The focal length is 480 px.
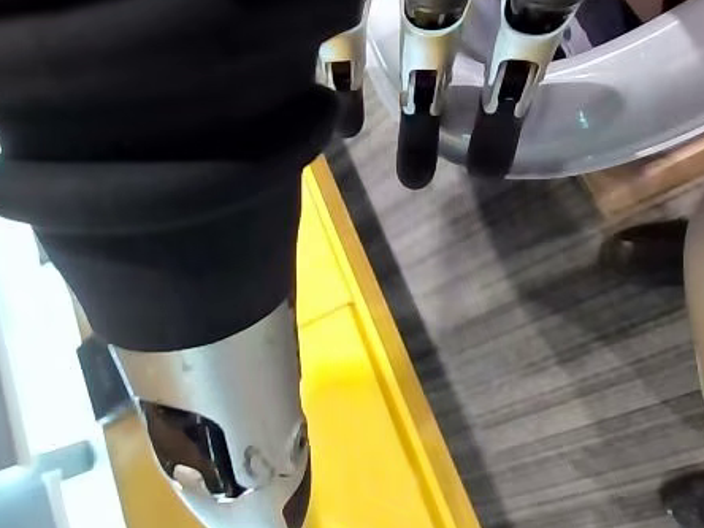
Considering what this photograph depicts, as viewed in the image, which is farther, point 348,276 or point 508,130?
point 348,276

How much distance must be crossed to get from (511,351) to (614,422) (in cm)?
13.5

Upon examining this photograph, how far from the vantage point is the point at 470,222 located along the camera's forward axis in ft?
2.146

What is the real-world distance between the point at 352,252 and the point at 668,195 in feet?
1.203

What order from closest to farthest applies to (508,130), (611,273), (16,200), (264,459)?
1. (16,200)
2. (264,459)
3. (508,130)
4. (611,273)

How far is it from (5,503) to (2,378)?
0.228m

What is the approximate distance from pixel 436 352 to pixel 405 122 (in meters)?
0.575

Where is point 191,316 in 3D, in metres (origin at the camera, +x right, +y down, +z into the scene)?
(-0.021, 0.007, 0.062)

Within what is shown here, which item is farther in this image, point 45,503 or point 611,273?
point 45,503

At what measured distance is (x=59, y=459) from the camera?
0.937 m

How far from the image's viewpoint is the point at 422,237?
694 mm

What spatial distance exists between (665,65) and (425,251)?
1.869 ft

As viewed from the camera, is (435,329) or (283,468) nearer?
(283,468)

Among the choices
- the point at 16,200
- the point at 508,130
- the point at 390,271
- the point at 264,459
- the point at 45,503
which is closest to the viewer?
the point at 16,200

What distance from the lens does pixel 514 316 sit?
62.4 cm

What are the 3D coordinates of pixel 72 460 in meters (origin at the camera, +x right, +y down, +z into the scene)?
(-0.535, 0.375, 0.937)

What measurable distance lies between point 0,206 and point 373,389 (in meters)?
0.476

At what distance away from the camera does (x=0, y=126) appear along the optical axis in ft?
0.160

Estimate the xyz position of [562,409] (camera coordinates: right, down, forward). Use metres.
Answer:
(0.257, 0.176, 0.596)

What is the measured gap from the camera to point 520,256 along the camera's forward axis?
618mm

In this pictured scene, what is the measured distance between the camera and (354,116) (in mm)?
145

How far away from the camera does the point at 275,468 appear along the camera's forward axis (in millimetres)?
83

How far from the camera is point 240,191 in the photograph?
0.178 ft
